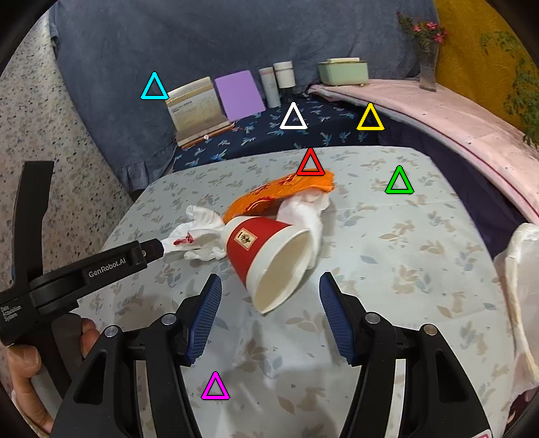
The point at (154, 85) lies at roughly 60.0 centimeters from the camera.
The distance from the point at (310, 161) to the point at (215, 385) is 35.8 centimeters.
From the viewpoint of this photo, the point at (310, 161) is 35.8 centimeters away.
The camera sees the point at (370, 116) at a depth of 61.3 centimeters.
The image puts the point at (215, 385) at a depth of 14.5 centimeters.
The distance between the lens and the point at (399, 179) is 27.6 centimeters.
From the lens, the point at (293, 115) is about 68.1 centimeters away.
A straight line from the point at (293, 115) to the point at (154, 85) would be 58.4 centimeters long.
